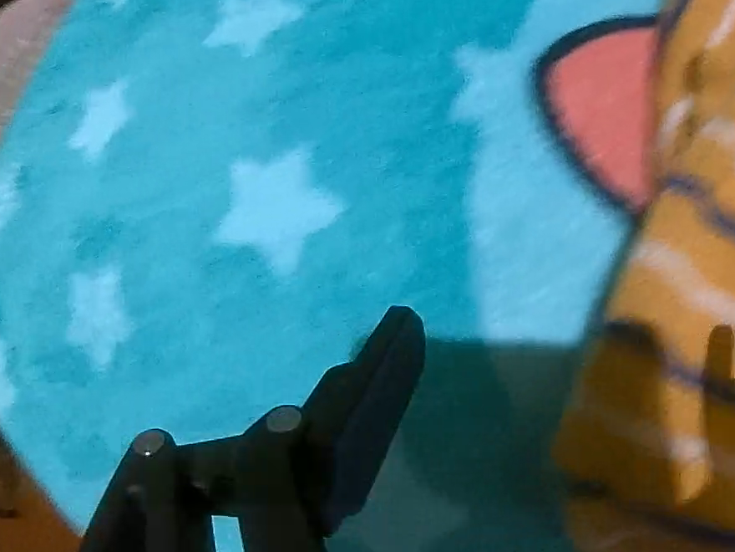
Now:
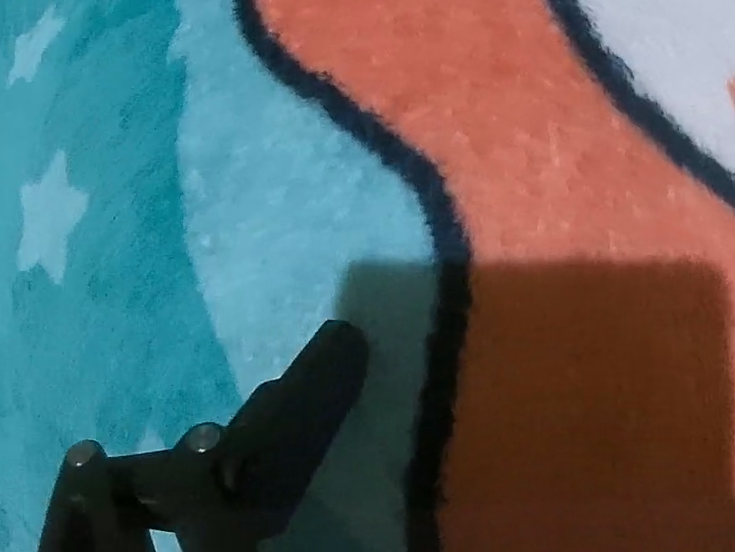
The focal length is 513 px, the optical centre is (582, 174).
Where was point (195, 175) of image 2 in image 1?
[486, 233]
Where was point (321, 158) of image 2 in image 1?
[619, 259]
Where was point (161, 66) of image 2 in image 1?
[445, 118]
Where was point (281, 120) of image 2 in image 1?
[583, 216]
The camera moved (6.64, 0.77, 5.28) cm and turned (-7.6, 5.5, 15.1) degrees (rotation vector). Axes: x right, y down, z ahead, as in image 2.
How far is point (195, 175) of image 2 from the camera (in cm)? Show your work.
In image 1: (486, 233)
Lens distortion: too large to triangulate
Depth by eye ≈ 11.6 cm
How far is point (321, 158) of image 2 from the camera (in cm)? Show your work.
In image 1: (619, 259)
Lens distortion: too large to triangulate
Depth by eye ≈ 11.9 cm
